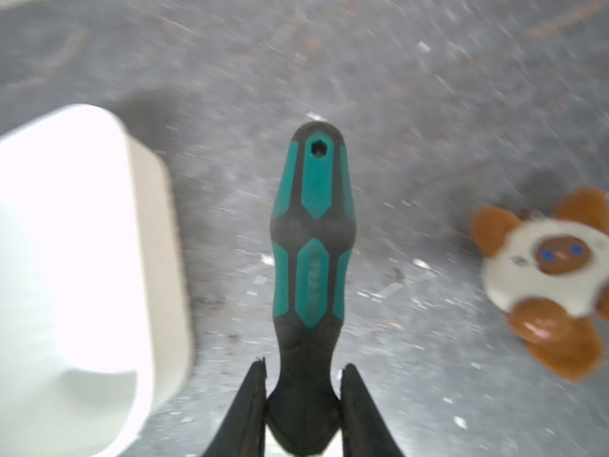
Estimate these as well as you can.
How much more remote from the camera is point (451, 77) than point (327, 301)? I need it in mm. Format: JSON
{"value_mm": 139}
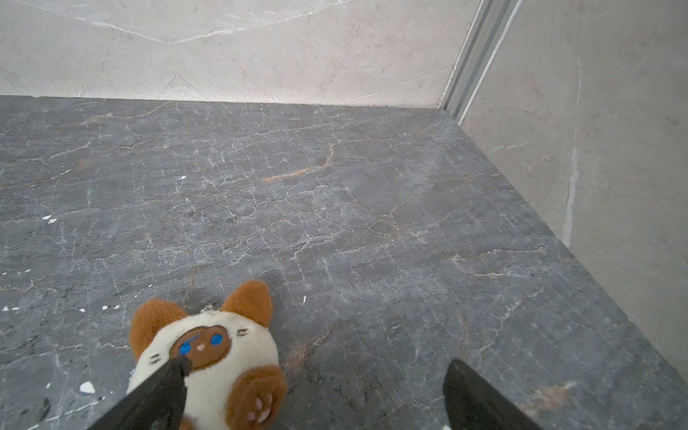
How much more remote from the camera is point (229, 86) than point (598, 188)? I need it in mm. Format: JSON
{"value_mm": 83}
